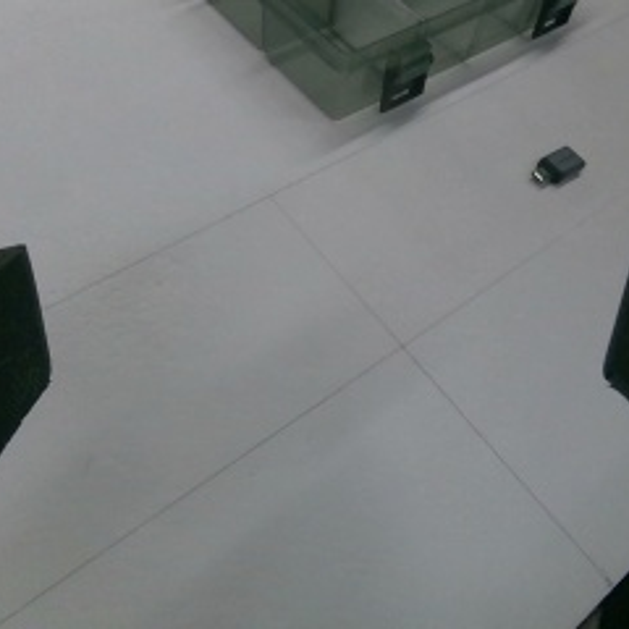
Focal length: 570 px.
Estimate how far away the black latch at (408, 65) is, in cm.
26.3
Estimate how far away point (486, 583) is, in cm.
18.7
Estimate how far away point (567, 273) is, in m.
0.25
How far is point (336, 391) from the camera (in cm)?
21.6
